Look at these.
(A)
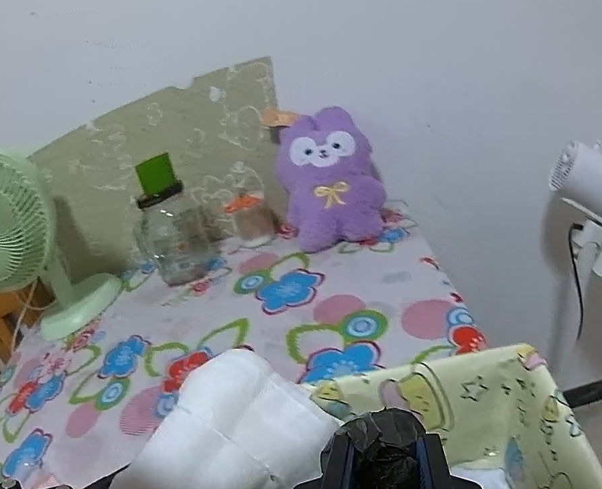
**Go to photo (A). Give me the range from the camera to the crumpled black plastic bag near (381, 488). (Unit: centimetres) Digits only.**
9.6

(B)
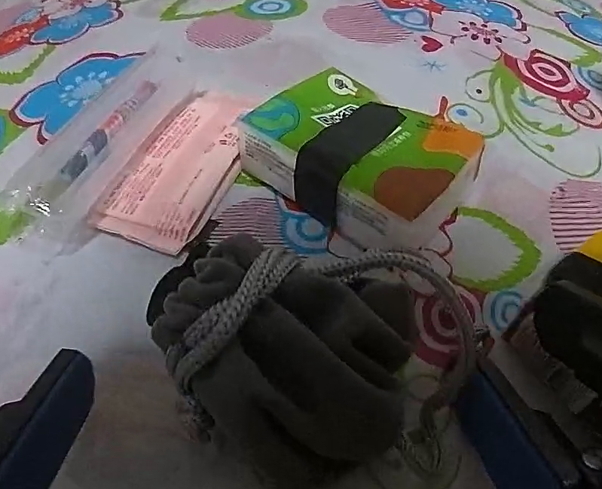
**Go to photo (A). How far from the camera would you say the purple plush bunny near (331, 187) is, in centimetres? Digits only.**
55.9

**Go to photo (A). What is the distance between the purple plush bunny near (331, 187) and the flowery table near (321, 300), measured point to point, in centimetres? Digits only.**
17.6

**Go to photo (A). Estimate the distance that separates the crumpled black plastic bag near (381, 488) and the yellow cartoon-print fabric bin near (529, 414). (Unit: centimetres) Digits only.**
11.2

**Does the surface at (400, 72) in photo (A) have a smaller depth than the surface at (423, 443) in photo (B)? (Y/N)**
N

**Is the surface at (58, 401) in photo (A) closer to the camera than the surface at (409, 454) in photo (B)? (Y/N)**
N

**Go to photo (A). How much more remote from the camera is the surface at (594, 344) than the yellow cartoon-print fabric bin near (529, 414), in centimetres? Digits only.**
67.5

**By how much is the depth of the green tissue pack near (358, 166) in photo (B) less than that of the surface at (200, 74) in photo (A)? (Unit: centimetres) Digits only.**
48.1

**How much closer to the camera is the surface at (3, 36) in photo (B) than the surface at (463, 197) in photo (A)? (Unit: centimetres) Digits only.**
40.6

